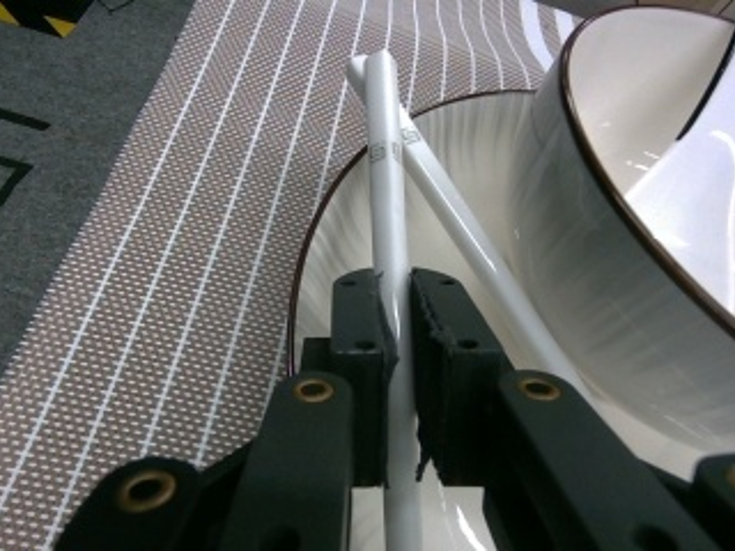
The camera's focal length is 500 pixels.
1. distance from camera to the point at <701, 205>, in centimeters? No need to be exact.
13 cm from the camera.
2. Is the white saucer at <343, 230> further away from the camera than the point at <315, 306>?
Yes.
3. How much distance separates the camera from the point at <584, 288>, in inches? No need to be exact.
Close to 4 in.
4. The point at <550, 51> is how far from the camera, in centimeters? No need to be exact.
That's 26 cm.
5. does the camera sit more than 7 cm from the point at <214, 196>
Yes.
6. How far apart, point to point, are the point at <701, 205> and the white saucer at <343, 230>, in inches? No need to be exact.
My estimate is 4 in.
